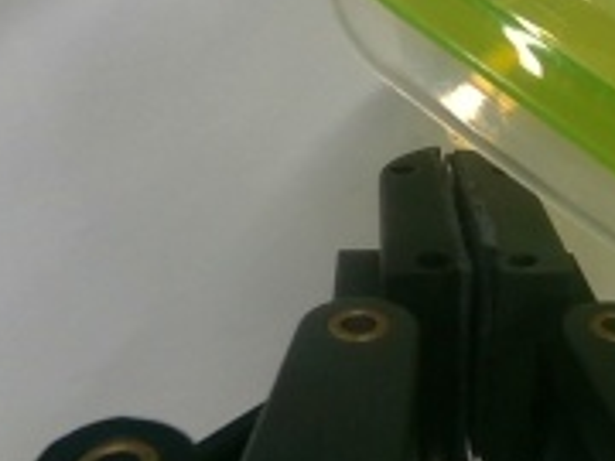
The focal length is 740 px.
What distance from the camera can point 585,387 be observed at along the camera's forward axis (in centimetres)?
6.9

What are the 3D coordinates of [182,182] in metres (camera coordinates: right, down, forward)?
(-0.022, -0.009, 0.140)

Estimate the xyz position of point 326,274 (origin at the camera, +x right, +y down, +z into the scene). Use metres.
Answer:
(0.004, 0.008, 0.132)

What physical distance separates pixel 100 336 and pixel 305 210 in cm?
4.1

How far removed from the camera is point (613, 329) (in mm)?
77

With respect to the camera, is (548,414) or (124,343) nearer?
(548,414)

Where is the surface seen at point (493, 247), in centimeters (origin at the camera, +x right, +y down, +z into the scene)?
(2.3, 0.2, 8.9)

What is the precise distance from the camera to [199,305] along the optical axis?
131mm

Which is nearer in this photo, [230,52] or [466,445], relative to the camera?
[466,445]

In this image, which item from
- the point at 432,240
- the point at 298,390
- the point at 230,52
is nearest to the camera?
the point at 298,390

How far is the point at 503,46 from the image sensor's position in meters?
0.13

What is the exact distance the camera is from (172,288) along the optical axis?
132 mm

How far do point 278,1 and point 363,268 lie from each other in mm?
79

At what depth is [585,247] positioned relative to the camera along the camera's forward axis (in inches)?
4.73

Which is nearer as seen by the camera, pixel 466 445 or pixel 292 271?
pixel 466 445

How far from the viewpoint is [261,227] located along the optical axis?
13.6 cm

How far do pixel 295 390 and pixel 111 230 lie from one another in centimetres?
7.6

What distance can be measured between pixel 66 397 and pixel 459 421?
69 millimetres

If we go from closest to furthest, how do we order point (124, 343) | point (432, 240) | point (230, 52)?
point (432, 240) → point (124, 343) → point (230, 52)

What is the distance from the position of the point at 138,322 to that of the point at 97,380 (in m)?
0.01

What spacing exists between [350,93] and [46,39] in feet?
0.20

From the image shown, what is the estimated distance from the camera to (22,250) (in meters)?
0.14

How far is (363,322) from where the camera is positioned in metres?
0.08
